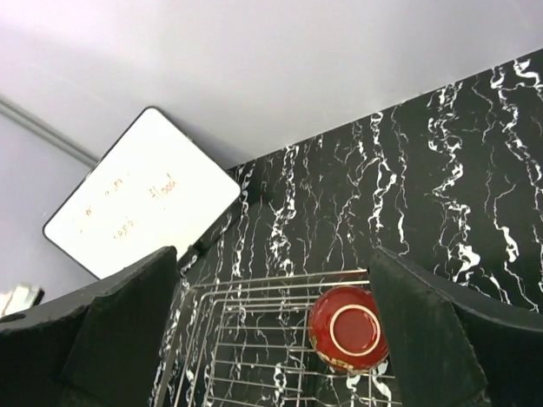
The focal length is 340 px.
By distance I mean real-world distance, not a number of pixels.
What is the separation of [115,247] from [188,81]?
1.426ft

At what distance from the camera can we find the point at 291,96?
2.365 feet

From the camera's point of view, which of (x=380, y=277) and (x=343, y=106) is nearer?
(x=380, y=277)

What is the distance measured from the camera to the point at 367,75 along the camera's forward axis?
659 millimetres

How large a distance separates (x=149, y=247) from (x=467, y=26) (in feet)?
2.595

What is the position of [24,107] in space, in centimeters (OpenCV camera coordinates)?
(-59.9, -23.4, 82.4)

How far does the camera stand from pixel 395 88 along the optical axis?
26.56 inches

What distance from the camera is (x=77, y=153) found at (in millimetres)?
927

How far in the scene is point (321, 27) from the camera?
0.589m

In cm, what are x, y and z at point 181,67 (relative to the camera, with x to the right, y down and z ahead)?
(-18.2, -27.4, 68.6)

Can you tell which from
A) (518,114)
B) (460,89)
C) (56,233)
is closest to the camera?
(518,114)

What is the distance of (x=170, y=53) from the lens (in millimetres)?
663

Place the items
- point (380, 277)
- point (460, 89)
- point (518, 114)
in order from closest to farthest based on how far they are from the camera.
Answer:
point (380, 277), point (518, 114), point (460, 89)

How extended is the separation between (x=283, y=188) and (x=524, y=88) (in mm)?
476

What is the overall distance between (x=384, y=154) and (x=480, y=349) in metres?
0.627

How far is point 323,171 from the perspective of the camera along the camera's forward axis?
731 mm

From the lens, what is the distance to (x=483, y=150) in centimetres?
54.1

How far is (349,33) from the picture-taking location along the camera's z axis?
0.593 m

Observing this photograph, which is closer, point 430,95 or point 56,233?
point 430,95

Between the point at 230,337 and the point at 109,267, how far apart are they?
38.0 centimetres

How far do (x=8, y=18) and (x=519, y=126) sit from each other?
91.4 centimetres

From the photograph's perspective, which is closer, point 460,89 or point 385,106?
point 460,89

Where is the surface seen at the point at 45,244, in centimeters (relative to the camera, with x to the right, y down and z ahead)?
(-55.3, 10.0, 82.7)
